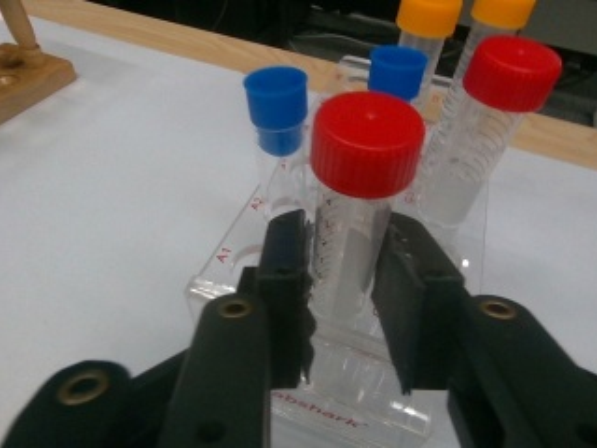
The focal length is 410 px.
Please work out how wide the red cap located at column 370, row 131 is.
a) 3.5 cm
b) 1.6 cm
b
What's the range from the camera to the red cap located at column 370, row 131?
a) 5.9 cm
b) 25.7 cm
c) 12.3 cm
a
